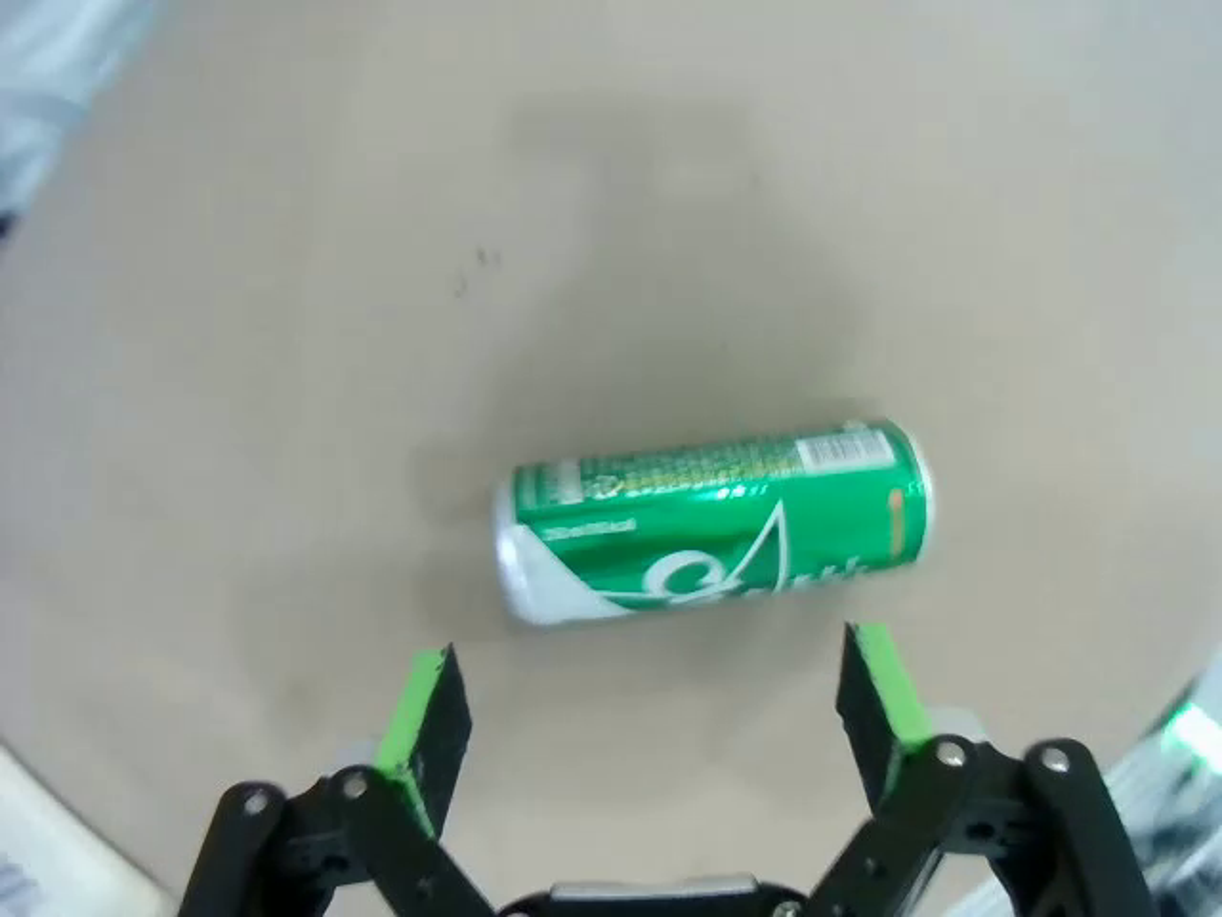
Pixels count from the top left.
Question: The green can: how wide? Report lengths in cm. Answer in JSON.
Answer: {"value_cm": 4.7}

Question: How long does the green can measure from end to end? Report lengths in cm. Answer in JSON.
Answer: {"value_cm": 13.4}

